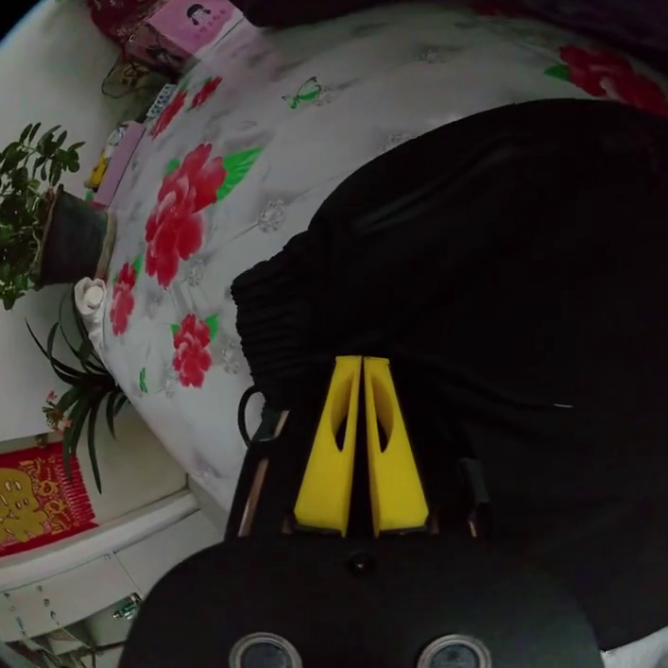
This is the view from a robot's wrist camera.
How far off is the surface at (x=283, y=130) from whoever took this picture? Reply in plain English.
Roughly 232 millimetres from the viewpoint.

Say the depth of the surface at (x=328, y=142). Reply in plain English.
Maybe 205 millimetres.

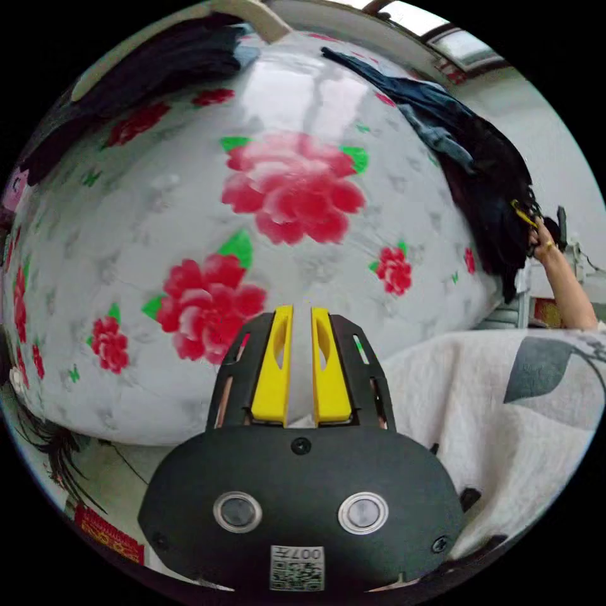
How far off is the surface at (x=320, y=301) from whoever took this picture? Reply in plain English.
Roughly 225 millimetres from the viewpoint.

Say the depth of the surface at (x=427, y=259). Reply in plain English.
Maybe 283 millimetres.

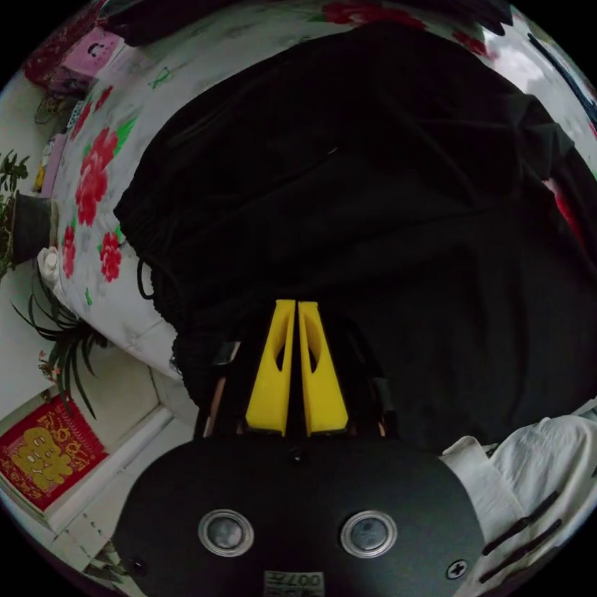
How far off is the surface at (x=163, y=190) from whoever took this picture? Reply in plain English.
Roughly 156 millimetres from the viewpoint.

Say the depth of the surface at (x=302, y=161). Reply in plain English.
Maybe 137 millimetres.

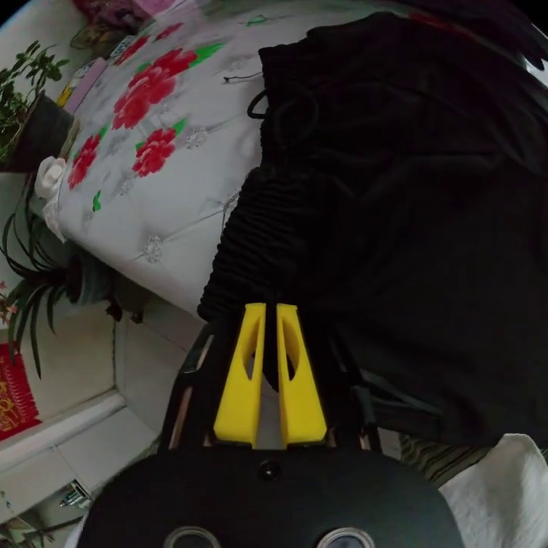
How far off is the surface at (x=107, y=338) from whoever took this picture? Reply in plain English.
Roughly 1387 millimetres from the viewpoint.

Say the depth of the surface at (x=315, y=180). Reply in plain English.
Maybe 160 millimetres.

